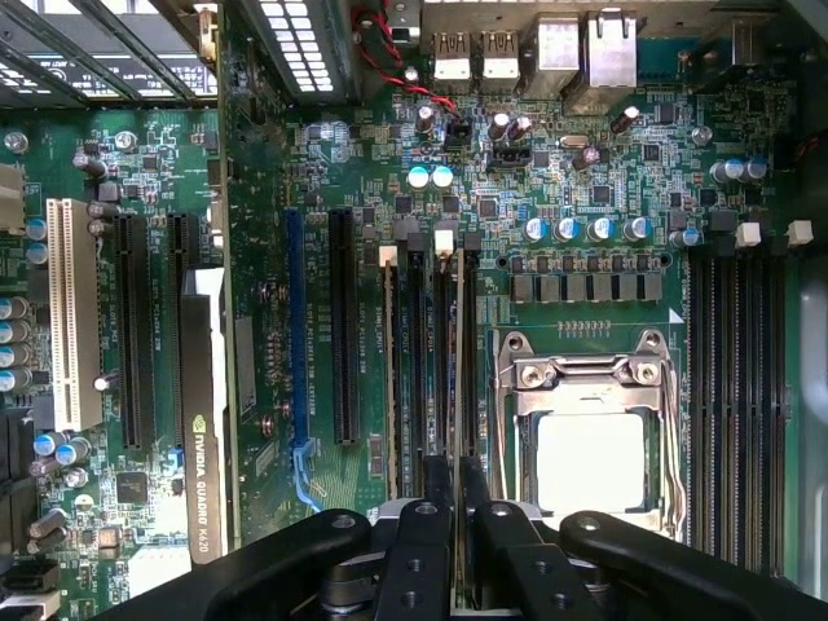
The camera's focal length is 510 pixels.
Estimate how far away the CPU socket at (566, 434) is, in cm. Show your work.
Actual span ≈ 7.5 cm
Edges: (493, 434), (678, 434)
Apparent span = 678 - 493 = 185 px
Depth = focal length × actual span / apparent span = 510 × 7.5 / 185 = 20.7 cm
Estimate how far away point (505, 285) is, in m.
0.203
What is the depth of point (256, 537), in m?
0.146
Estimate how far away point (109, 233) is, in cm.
19.6
